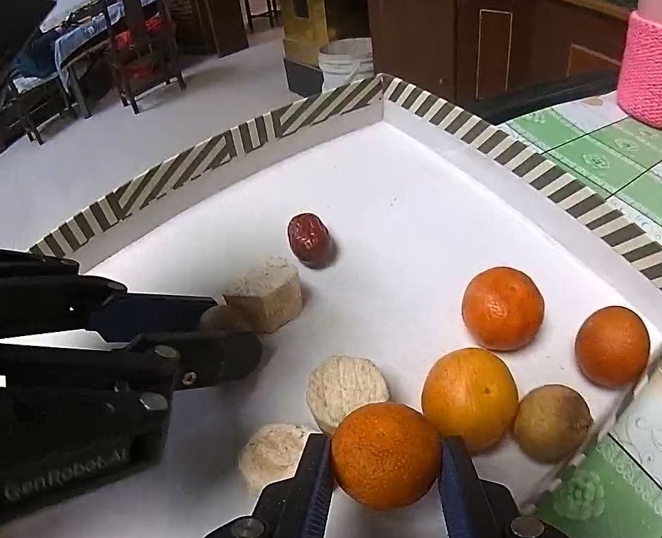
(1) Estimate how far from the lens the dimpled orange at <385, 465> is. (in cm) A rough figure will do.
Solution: ~10 centimetres
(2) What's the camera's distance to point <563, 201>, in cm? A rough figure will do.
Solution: ~18 centimetres
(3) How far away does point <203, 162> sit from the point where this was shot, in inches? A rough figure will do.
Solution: ~9 inches
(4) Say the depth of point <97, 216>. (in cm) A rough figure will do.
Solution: ~20 centimetres
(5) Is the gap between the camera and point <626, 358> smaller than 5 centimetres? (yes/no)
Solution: no
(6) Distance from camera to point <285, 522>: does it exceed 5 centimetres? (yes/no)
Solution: yes
